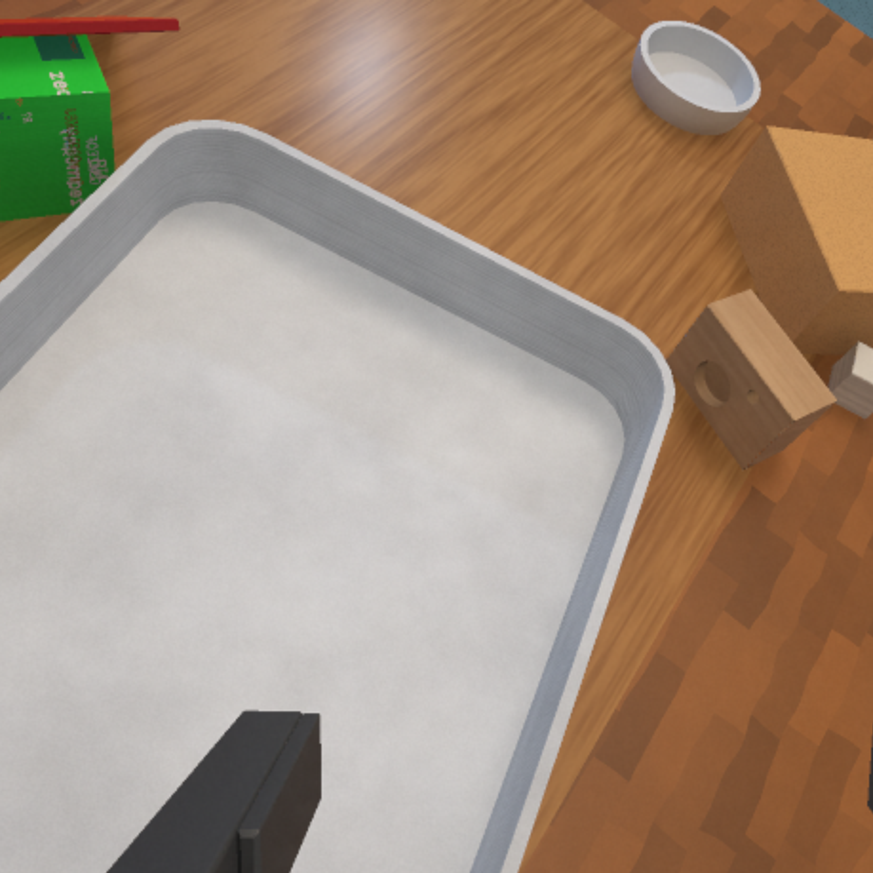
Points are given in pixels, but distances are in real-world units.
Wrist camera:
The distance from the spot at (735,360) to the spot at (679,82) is 9.3 inches.
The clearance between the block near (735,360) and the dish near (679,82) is 6.1 inches.
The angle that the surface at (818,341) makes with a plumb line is 0°.
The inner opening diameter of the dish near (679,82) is 2.7 inches.
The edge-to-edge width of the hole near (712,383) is 0.9 inches.
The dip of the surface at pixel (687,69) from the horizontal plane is 0°.
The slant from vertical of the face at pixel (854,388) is 0°.
